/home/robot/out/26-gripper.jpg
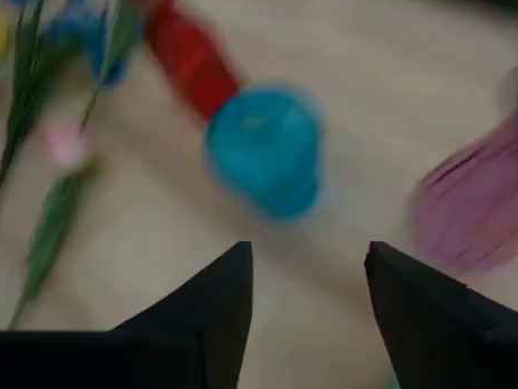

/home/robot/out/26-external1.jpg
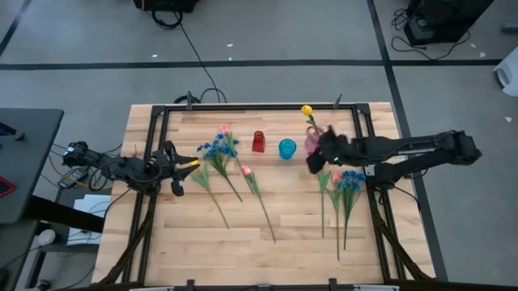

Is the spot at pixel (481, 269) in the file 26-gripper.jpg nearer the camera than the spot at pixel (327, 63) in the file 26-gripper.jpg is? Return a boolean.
true
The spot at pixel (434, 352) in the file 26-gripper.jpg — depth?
approx. 68 mm
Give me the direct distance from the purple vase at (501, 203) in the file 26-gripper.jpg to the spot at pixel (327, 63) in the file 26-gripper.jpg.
approx. 175 mm
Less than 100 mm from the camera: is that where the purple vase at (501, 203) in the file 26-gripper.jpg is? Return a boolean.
false
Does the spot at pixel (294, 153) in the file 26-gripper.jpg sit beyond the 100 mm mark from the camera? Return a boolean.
true
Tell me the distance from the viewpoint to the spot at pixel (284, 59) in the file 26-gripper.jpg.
approx. 325 mm
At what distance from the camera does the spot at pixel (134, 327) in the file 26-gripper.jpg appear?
approx. 59 mm
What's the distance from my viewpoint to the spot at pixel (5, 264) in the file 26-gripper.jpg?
approx. 313 mm
